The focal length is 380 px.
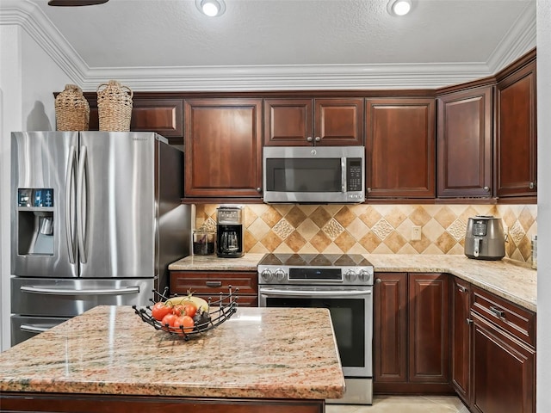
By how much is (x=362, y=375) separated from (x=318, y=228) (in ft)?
4.17

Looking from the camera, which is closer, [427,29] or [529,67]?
[529,67]

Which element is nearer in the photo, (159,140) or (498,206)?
(159,140)

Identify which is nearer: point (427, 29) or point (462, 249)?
point (427, 29)

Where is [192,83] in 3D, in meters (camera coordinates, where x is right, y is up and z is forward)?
(-0.75, 1.10, 3.39)

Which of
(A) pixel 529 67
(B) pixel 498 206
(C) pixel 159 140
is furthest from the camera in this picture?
(B) pixel 498 206

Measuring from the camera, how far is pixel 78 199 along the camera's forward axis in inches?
101

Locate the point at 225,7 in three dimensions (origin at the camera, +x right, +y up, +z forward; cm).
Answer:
(-34, 135, 256)

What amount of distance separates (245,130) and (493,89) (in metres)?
1.88

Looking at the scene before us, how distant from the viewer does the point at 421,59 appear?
3.18m

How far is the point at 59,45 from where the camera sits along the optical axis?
2.94m

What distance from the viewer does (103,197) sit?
2.58m

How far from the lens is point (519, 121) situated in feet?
7.93

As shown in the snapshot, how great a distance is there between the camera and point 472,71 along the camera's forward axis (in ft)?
10.6

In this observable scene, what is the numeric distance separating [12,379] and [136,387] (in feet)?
1.18

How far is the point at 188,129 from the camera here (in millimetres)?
3121

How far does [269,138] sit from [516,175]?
5.86ft

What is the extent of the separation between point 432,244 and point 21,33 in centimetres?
358

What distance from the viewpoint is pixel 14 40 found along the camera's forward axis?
2596 millimetres

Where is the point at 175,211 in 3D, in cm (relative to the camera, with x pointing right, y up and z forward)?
(-81, -4, 304)

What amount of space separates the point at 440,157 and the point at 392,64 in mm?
917

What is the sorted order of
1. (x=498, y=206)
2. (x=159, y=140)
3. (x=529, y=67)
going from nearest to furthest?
1. (x=529, y=67)
2. (x=159, y=140)
3. (x=498, y=206)

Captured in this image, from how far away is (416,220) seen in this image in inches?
132
